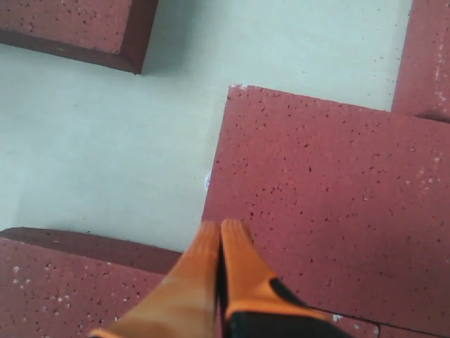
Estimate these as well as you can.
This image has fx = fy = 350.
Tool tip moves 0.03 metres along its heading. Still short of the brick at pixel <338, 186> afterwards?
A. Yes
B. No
A. Yes

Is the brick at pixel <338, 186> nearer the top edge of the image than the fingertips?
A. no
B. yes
B. yes

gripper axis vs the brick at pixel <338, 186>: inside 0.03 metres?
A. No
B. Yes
A. No

